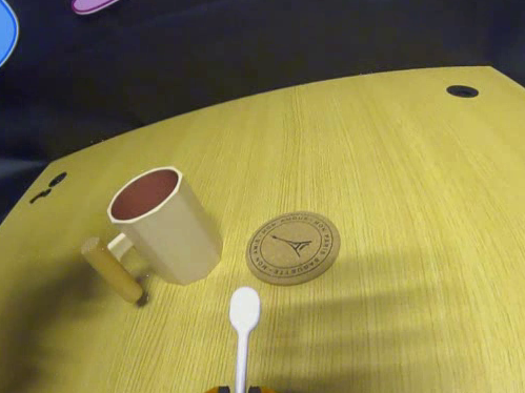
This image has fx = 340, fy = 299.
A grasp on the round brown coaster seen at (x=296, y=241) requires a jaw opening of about 9.1 cm.
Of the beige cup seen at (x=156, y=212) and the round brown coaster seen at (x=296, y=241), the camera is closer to the beige cup.
